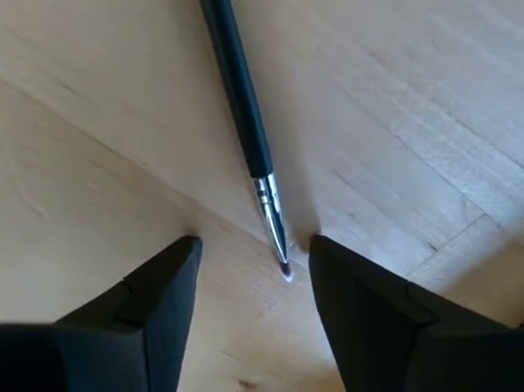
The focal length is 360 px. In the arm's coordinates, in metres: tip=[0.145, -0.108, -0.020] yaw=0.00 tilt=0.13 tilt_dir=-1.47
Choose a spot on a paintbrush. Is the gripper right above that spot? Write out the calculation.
Paintbrush: pixel (244, 114)
Where the gripper would land: (257, 250)
Offset right in the image ~ -0.005 m
Offset up in the image ~ 0.043 m
Image right, in the arm's axes = (cos(yaw), sin(yaw)) = (cos(0.00), sin(0.00)) = (1.000, 0.000)
Image up, in the arm's axes = (-sin(yaw), cos(yaw)) = (0.000, 1.000)
Move = offset right * image right + offset up * image up = -0.005 * (1.000, 0.000) + 0.043 * (0.000, 1.000) = (-0.005, 0.043) m
New position = tip + move = (0.145, -0.108) + (-0.005, 0.043) = (0.140, -0.065) m
Length of the move = sqrt((-0.005)**2 + 0.043**2) = 0.043 m
Lined up (within 0.02 m)? 0.043 >= 0.02, so no
